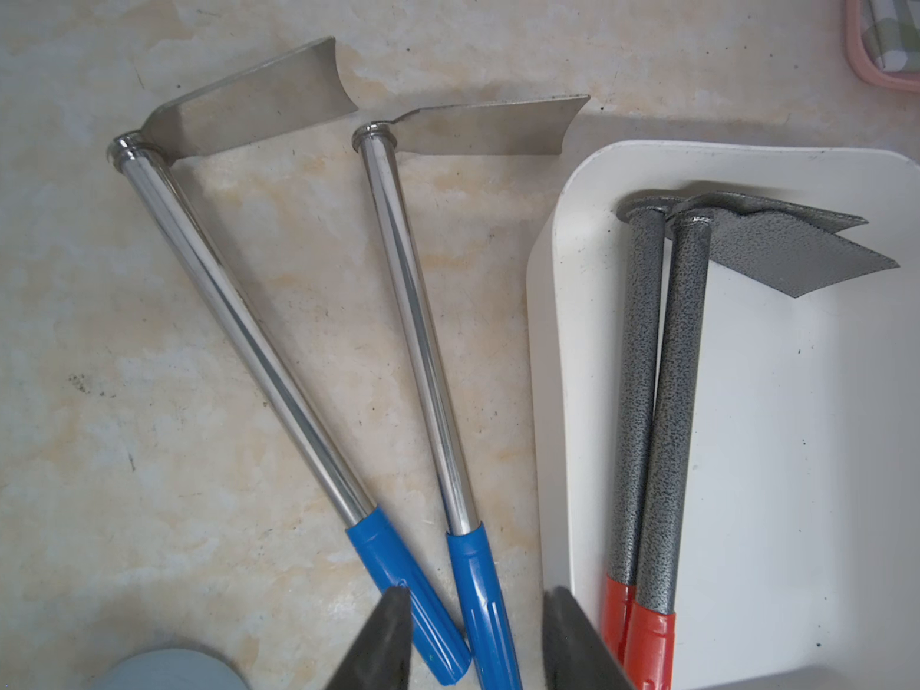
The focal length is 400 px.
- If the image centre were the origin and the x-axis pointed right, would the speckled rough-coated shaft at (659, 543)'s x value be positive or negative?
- Positive.
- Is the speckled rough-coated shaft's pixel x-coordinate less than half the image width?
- No.
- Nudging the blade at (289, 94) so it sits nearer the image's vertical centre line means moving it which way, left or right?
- Right.
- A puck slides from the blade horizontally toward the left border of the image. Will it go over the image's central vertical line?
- No.
